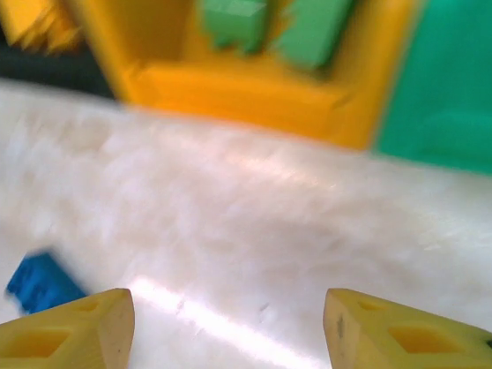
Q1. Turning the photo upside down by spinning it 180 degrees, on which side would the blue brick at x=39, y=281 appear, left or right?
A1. Right

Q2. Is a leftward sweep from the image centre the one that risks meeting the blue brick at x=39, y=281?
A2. Yes

